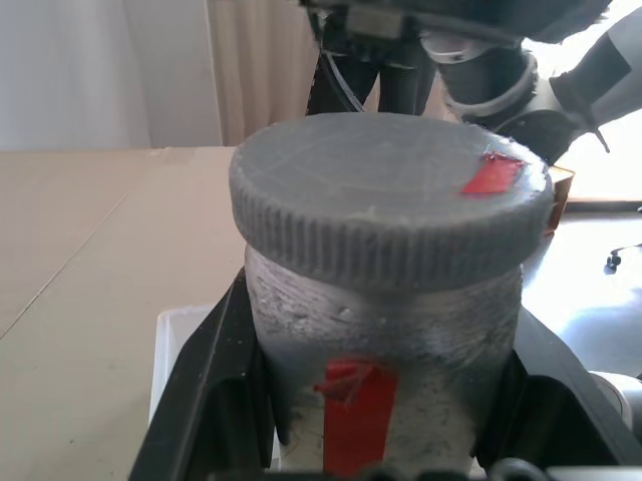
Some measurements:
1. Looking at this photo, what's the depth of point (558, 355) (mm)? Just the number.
63
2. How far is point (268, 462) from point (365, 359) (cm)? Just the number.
2.9
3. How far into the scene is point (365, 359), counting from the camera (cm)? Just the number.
5.6
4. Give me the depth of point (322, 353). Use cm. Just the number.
5.7
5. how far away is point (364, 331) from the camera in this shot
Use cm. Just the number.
5.5
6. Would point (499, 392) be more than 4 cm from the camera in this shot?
yes
